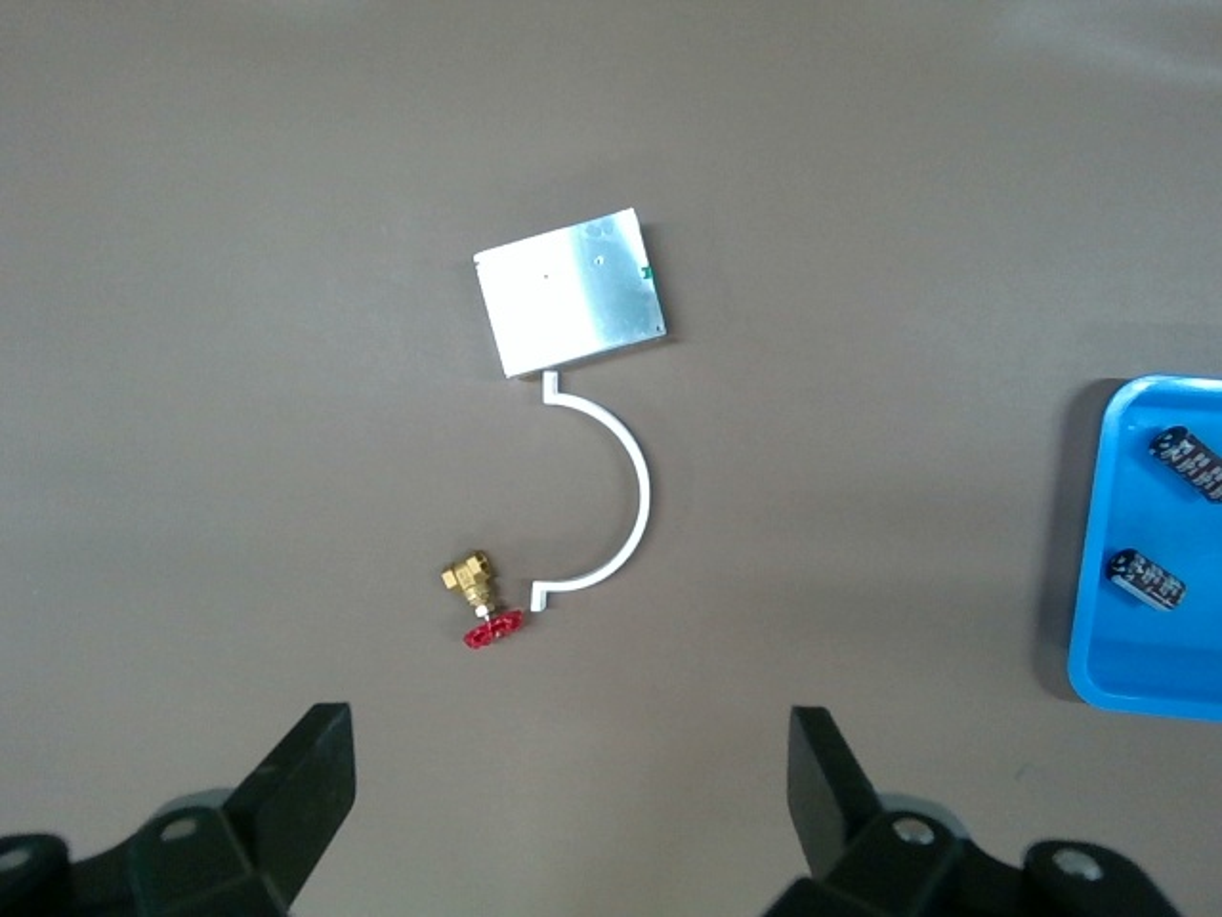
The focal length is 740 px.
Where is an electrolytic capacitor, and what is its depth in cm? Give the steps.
Pixel: (1131, 568)
Opposite edges: (1112, 559), (1178, 601)
Span in the image = sqrt((1178 - 1112)^2 + (601 - 559)^2) = 78 px
Real span ≈ 5.9 cm
Depth = focal length * real span / span in the image = 740 * 5.9 / 78 = 56.0 cm
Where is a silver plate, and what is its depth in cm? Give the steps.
Pixel: (569, 295)
Opposite edges: (489, 317), (652, 271)
Span in the image = sqrt((652 - 489)^2 + (317 - 271)^2) = 169 px
Real span ≈ 13.2 cm
Depth = focal length * real span / span in the image = 740 * 13.2 / 169 = 57.8 cm
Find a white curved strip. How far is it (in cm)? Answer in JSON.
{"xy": [554, 396], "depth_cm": 59.7}
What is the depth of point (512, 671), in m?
0.64
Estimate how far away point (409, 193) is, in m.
0.61
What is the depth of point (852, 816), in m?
0.11
